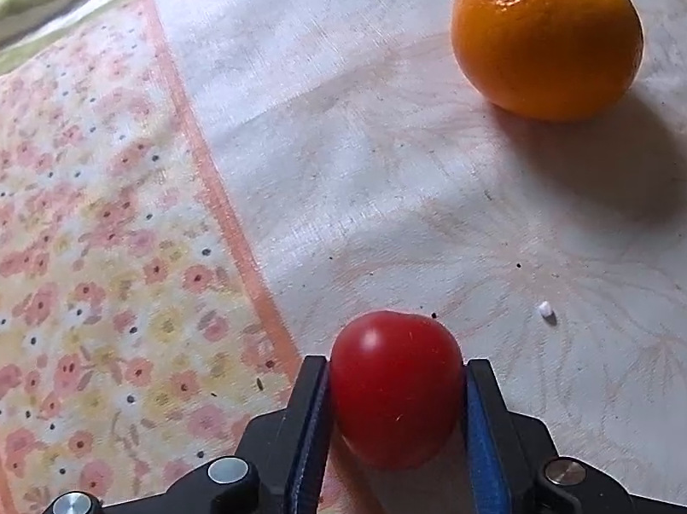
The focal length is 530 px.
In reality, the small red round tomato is 3 centimeters wide.
